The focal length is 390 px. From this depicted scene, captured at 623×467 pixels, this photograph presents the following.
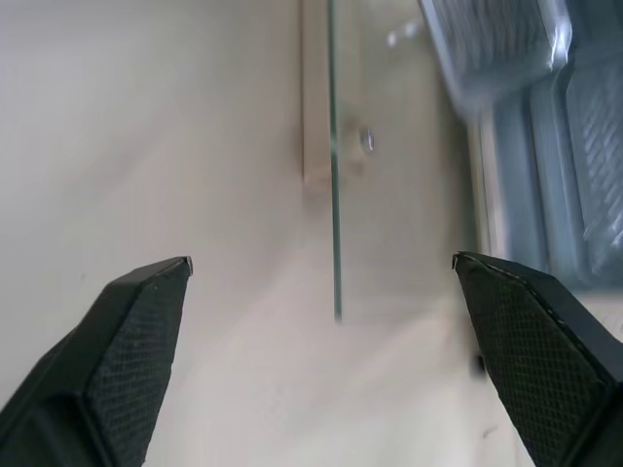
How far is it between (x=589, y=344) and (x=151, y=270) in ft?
0.27

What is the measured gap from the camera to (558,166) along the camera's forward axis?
27.4 cm

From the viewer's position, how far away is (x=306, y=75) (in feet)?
0.70

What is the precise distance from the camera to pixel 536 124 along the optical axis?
276 mm

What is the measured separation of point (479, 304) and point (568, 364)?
2.9cm

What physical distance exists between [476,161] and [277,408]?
0.19 metres

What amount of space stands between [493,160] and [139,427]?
24.2 centimetres

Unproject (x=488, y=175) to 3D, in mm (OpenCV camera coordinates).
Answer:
(115, -37, 243)

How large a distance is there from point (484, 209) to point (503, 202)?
0.01 m

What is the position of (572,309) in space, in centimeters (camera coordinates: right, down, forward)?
(4.6, 1.3, 6.6)

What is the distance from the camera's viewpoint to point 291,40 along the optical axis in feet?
0.69

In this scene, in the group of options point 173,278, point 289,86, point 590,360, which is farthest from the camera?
point 289,86

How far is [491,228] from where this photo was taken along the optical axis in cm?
23.7

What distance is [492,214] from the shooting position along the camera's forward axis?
23.9cm

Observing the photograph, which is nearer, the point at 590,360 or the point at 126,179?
the point at 590,360

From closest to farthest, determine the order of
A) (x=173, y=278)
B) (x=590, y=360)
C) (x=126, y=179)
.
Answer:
(x=590, y=360), (x=173, y=278), (x=126, y=179)

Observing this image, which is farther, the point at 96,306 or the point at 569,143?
the point at 569,143

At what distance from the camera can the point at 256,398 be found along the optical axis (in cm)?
15.0

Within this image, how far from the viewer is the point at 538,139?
0.28m

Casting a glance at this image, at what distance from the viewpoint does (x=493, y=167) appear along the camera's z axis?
0.24 m

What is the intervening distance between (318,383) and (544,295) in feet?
0.42

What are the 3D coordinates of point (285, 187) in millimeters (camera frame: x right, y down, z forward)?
(-10, -22, 188)
